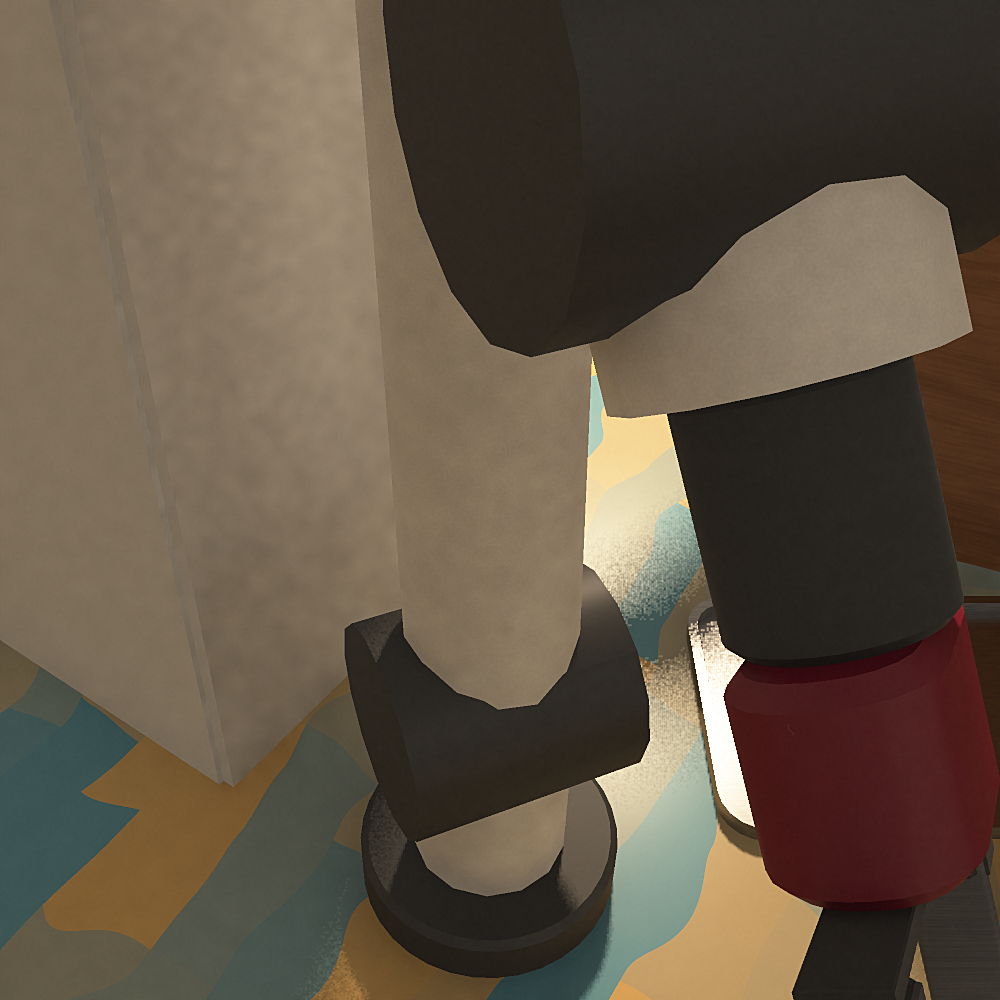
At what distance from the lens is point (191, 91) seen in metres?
0.506

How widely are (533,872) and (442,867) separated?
1.87 inches

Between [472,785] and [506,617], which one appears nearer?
[506,617]

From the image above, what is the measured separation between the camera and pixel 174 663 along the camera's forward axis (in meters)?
0.693

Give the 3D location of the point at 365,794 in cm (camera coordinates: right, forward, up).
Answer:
(-7.9, 74.9, -17.3)

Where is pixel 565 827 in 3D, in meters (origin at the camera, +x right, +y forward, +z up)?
(0.036, 0.694, -0.179)

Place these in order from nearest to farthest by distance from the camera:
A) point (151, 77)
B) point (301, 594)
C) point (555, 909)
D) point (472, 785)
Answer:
point (151, 77) < point (472, 785) < point (555, 909) < point (301, 594)

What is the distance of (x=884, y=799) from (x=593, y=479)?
70.6 cm

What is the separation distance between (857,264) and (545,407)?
0.757 feet

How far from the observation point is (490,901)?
660 mm

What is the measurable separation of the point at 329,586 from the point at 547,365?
0.330 m

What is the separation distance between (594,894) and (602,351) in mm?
455

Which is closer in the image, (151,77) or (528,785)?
(151,77)

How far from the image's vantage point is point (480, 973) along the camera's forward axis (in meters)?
0.658

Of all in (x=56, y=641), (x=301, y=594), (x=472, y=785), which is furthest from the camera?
(x=56, y=641)

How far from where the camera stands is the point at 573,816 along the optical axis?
2.294ft

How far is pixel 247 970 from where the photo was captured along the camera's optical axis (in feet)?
2.185

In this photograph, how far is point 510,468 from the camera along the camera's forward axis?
48.2 cm

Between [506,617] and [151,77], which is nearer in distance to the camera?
[151,77]

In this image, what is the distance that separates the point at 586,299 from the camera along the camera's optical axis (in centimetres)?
24.1

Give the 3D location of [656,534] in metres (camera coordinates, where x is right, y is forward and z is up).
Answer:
(0.113, 0.919, -0.025)

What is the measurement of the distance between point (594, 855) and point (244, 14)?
449 mm

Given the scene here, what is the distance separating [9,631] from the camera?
81.4cm
